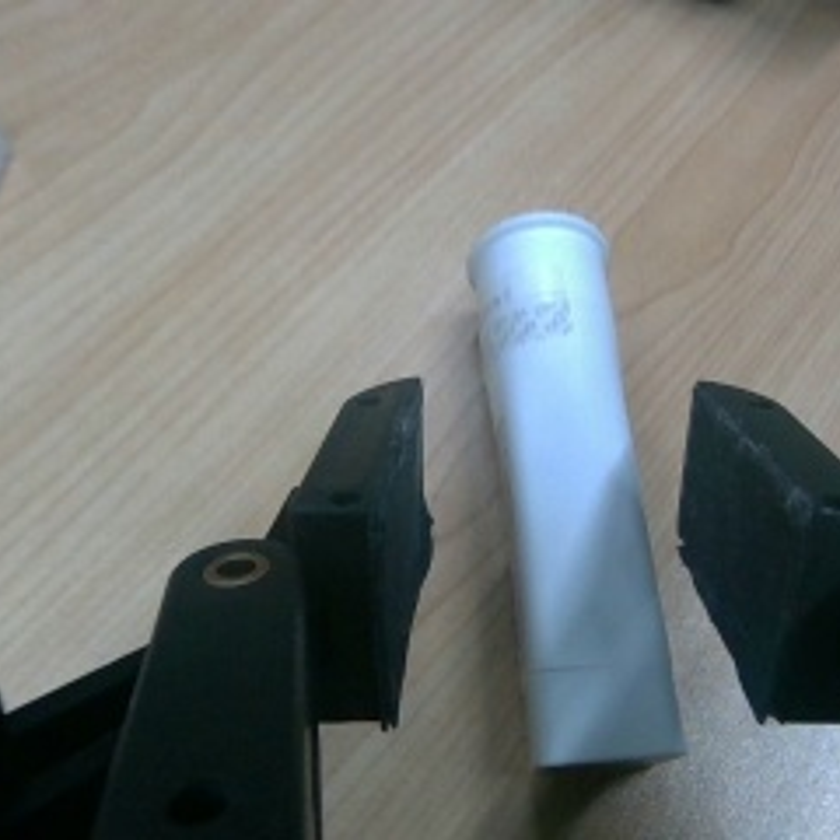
the white tube depth estimate ... 10 cm
width across the white tube ... 2 cm
